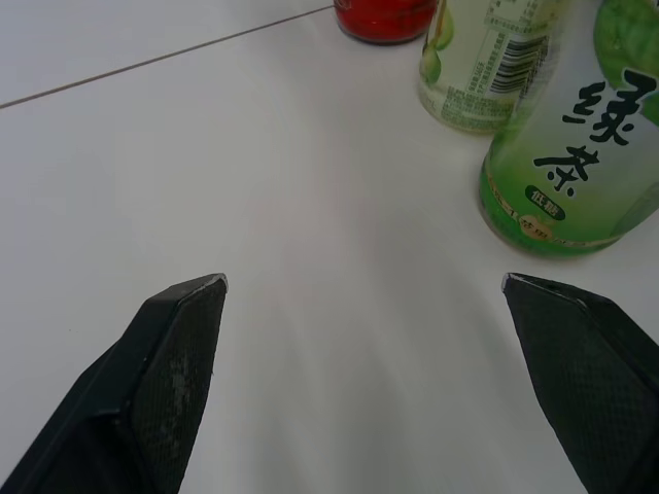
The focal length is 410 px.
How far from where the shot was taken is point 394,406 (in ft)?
0.46

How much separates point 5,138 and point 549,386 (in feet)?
0.85

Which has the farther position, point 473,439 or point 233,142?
point 233,142

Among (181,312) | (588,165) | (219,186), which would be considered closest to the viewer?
(181,312)

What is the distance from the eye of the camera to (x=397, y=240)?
0.17 m

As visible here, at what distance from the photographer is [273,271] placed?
164 mm

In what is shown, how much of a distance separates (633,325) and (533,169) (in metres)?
0.09

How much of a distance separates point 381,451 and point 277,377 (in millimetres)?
43

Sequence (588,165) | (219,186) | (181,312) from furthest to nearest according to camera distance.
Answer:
(219,186), (588,165), (181,312)

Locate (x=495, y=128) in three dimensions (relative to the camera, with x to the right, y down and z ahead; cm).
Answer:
(7.9, -5.8, 19.2)

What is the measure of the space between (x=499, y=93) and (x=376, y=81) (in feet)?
0.21

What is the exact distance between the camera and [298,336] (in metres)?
0.15

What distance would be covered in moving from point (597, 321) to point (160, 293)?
82mm

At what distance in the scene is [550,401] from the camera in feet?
0.27

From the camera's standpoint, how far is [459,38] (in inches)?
6.62

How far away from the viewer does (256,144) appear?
0.20m

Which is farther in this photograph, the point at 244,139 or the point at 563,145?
the point at 244,139

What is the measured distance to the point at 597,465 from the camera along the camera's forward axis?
6.7 cm

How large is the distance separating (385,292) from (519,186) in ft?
0.21

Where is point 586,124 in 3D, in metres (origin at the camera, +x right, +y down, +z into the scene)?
(0.076, -0.037, 0.118)

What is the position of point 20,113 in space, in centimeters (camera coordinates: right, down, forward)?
(-16.6, -7.2, 21.2)

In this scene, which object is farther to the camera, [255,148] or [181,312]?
[255,148]

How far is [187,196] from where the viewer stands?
0.598ft
